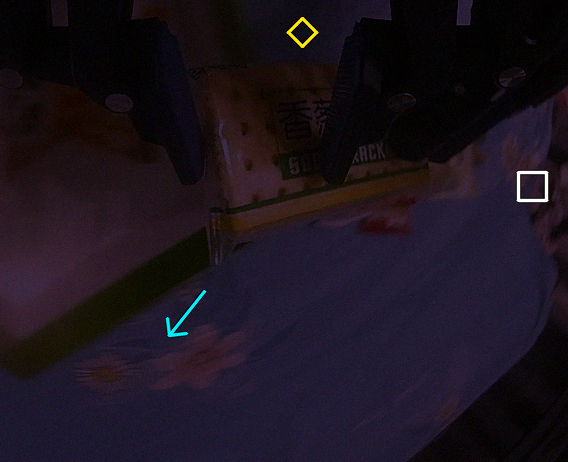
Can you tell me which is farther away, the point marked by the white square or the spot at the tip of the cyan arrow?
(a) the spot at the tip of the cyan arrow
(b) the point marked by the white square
(b) the point marked by the white square
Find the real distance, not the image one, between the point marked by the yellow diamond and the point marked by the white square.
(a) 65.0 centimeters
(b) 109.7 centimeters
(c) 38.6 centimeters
(a) 65.0 centimeters
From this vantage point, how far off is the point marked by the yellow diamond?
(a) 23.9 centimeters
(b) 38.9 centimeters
(a) 23.9 centimeters
